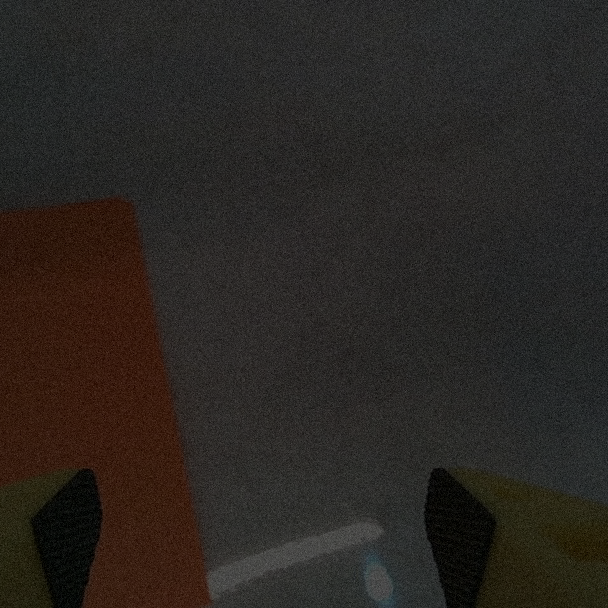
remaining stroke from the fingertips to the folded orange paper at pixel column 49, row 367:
122 mm
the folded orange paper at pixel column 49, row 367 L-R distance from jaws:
95 mm to the left
